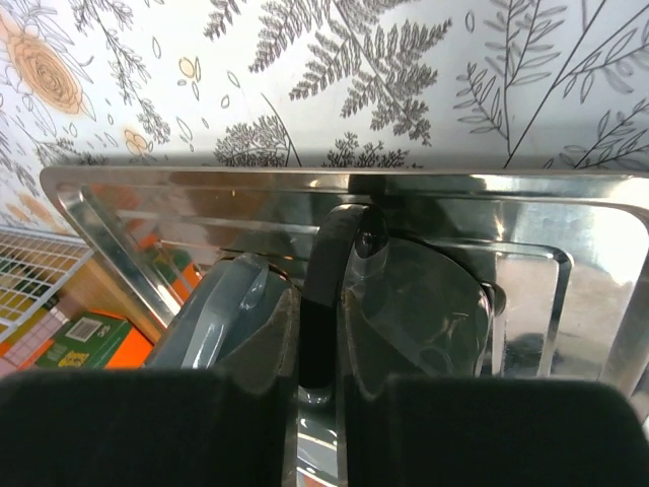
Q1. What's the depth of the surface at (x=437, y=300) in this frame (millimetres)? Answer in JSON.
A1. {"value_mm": 154}

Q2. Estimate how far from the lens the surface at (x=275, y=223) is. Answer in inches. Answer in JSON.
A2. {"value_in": 8.1}

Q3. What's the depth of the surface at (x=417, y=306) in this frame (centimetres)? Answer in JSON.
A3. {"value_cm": 15.1}

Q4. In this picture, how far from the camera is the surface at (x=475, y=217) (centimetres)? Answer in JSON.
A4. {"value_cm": 15.3}

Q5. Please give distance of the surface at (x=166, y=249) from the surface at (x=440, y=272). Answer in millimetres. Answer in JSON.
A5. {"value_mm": 190}

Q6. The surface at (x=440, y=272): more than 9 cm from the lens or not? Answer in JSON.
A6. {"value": true}

